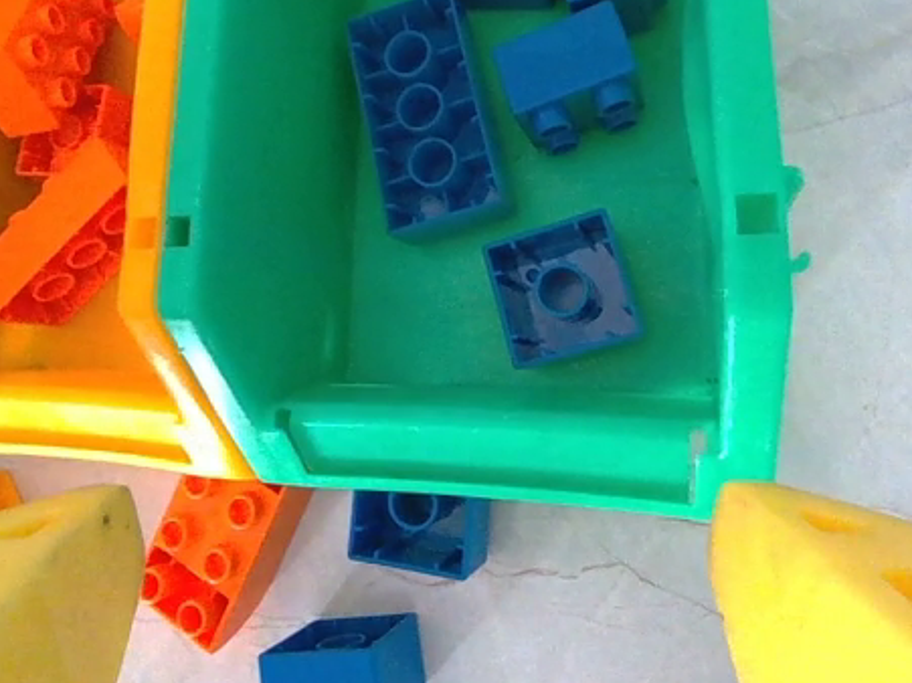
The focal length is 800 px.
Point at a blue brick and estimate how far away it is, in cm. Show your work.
Pixel: (563, 285)
Edge pixels: (500, 309), (626, 271)
Span in pixels = √((626 - 500)² + (309 - 271)²) = 132 px
Physical span ≈ 3.2 cm
Depth = focal length · physical span / span in pixels = 800 · 3.2 / 132 = 19.4 cm
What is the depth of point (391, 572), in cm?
22.0
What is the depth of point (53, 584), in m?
0.073
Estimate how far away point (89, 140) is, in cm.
23.8
